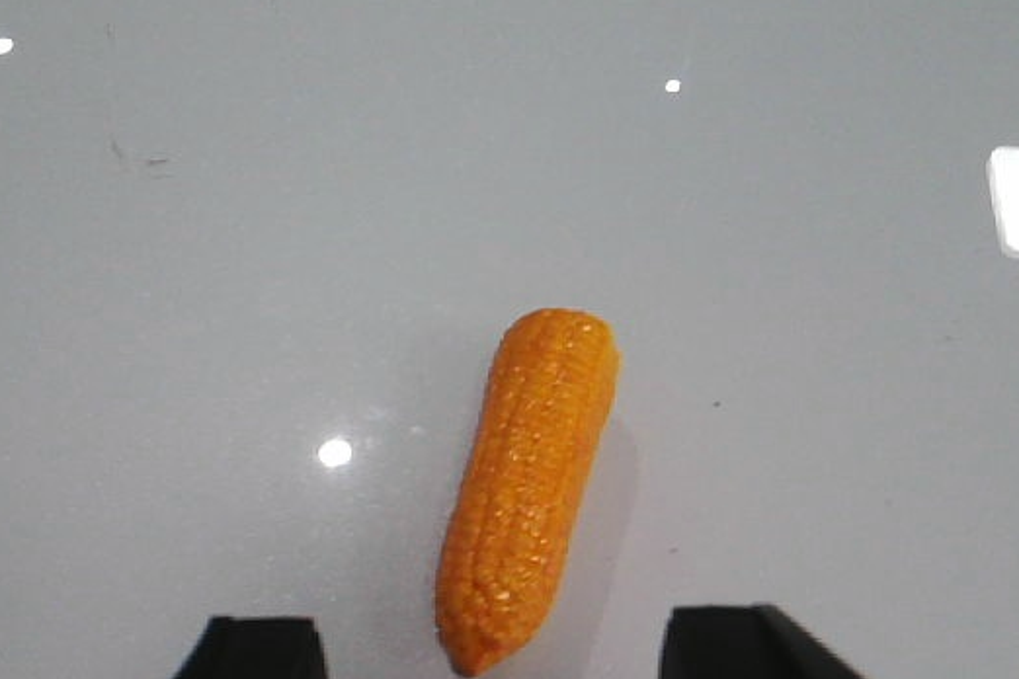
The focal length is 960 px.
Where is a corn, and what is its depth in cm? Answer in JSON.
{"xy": [553, 367], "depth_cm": 32.4}
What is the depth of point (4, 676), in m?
0.315
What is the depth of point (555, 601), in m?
0.325
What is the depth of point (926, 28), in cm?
49.8
